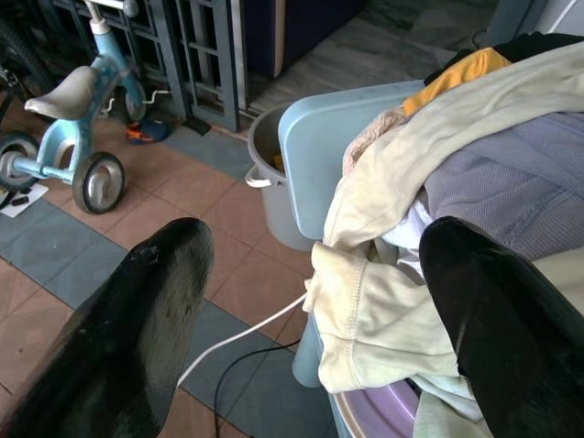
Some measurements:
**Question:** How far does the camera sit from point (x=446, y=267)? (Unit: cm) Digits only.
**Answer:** 8.9

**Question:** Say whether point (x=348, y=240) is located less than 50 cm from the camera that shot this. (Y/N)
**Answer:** Y.

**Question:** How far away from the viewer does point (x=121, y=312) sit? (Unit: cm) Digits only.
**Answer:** 6.0

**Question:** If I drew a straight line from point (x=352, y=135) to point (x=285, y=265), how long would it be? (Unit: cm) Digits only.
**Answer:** 64.8

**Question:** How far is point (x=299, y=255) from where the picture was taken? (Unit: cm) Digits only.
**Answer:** 102.1

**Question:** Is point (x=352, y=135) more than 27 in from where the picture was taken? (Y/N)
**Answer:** N.

